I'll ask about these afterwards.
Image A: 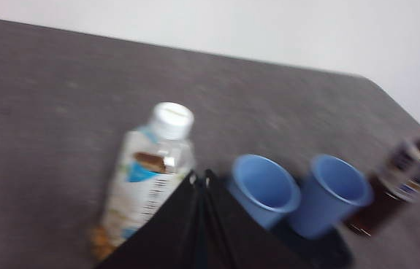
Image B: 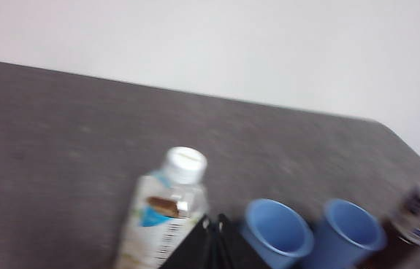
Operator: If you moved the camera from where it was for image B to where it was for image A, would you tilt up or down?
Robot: down
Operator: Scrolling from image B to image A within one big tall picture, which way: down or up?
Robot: down
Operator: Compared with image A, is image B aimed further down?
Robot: no
